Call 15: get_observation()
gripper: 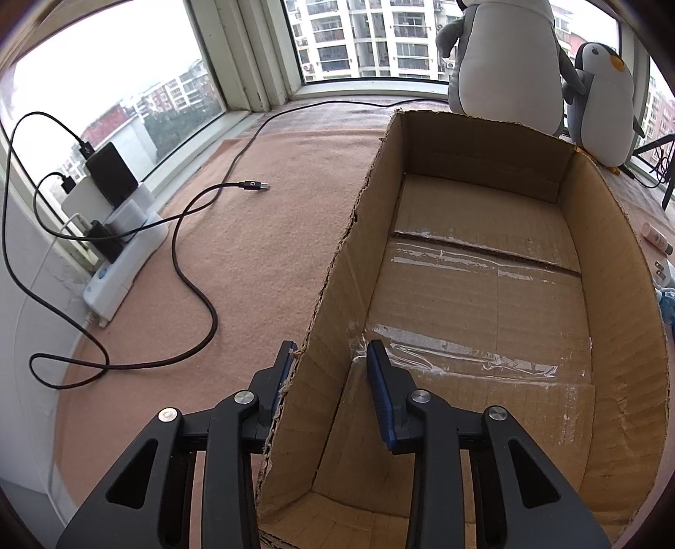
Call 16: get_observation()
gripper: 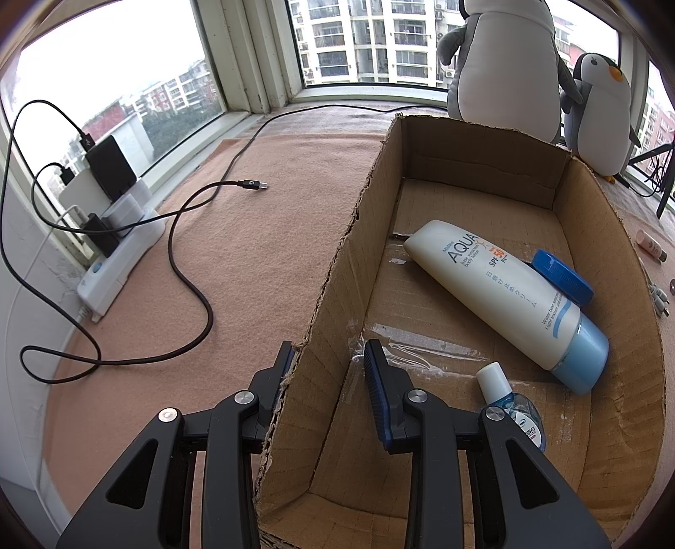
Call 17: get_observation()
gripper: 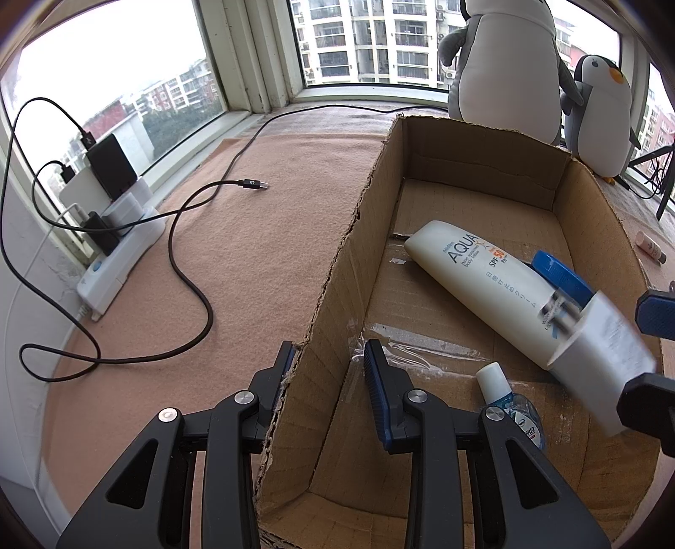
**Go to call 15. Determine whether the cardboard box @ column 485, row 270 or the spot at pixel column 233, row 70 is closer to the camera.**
the cardboard box @ column 485, row 270

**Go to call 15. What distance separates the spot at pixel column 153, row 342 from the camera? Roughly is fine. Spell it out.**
six inches

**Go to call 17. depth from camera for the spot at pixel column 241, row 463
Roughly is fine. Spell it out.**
two inches

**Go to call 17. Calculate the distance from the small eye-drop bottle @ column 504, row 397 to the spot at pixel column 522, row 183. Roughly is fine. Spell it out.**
seven inches

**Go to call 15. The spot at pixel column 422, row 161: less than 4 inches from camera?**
no

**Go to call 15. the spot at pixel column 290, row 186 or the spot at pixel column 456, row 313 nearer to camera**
the spot at pixel column 456, row 313

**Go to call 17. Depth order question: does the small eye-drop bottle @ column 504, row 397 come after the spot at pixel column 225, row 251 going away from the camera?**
no

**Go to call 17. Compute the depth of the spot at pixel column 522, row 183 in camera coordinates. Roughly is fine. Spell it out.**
seven inches

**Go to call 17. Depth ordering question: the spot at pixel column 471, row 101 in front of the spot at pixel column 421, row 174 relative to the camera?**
no

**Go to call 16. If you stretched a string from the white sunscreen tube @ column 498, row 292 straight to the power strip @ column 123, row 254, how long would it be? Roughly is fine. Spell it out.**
twelve inches

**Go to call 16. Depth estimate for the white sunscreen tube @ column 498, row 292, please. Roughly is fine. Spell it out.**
four inches

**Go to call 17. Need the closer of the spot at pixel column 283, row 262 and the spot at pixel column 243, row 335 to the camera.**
the spot at pixel column 243, row 335

